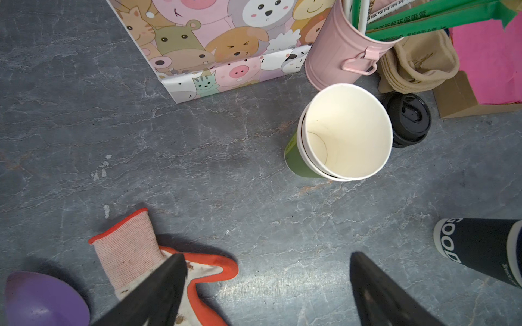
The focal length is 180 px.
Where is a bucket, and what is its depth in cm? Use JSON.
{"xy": [343, 55], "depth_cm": 23.8}
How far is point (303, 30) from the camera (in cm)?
22.1
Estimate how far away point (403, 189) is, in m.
0.31
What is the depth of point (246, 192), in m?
0.27
